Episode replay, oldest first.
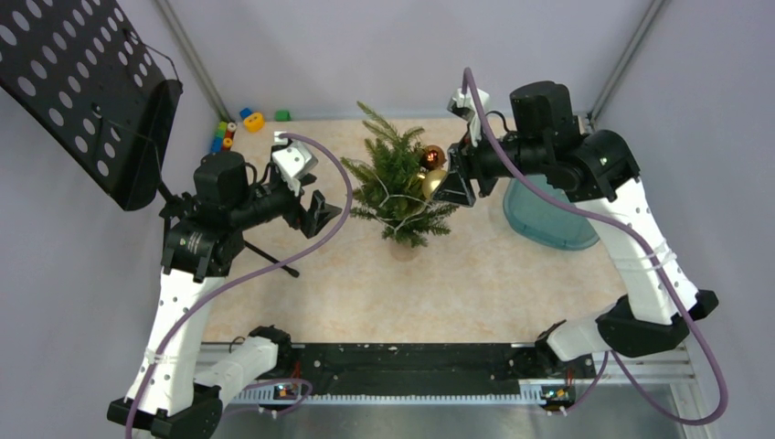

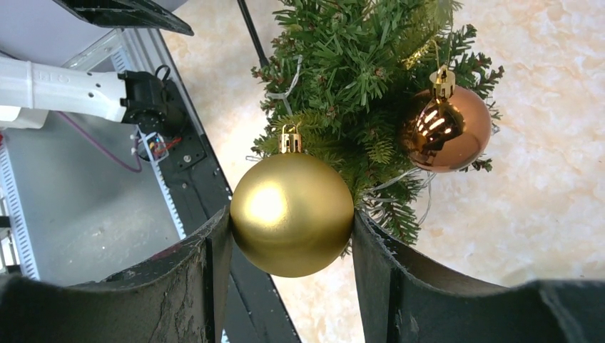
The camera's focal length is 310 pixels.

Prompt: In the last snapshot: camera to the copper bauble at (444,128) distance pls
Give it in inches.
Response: I'd estimate 5.8 in.

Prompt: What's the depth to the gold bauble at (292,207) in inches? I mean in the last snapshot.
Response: Estimated at 5.0 in.

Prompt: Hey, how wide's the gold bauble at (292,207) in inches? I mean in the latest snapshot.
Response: About 2.1 in across.

